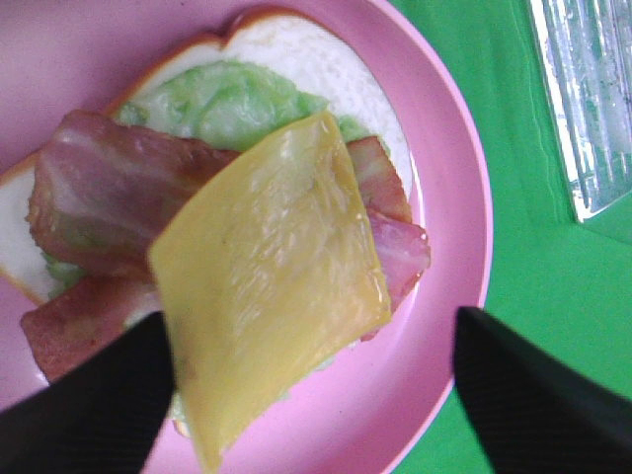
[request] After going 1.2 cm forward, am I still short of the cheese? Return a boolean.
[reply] true
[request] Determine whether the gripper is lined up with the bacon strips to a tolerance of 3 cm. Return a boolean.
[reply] false
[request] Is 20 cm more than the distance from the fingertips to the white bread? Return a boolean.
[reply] true
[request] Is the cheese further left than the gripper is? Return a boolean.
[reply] true
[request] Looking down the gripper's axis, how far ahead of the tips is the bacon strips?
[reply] approx. 2.8 cm
